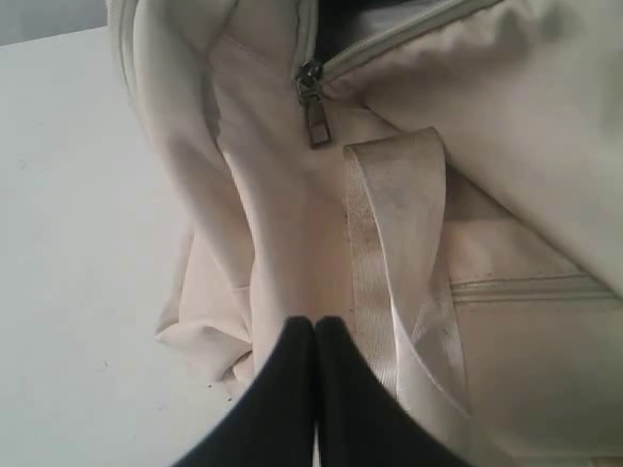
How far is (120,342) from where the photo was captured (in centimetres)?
29.6

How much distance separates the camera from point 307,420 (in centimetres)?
8.3

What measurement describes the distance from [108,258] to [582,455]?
0.284 m

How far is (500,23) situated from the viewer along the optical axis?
194 millimetres

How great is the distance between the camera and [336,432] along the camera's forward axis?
7.5cm

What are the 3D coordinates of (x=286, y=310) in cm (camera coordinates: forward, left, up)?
(18.9, 0.9, -2.8)

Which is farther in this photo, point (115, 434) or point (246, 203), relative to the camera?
point (115, 434)

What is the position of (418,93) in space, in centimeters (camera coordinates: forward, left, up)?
(22.8, -4.7, 6.1)

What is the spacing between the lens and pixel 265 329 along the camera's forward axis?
0.190 m

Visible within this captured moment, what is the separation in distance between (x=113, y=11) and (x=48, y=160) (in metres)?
0.288

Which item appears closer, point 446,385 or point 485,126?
point 446,385

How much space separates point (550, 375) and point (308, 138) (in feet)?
0.446

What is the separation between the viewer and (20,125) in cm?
49.5

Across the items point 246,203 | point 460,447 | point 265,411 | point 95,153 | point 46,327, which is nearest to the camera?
point 265,411

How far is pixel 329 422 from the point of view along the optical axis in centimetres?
7.9

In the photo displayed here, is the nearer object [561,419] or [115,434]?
[561,419]

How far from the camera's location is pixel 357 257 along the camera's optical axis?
214 mm

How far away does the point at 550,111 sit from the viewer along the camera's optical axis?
20.5 centimetres

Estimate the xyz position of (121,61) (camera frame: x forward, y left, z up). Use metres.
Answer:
(0.195, 0.071, 0.064)

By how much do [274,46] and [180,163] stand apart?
2.76 inches

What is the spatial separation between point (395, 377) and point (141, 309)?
7.15 inches

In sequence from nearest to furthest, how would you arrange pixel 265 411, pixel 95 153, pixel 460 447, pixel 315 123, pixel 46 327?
pixel 265 411
pixel 460 447
pixel 315 123
pixel 46 327
pixel 95 153

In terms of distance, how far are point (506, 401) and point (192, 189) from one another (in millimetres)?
133
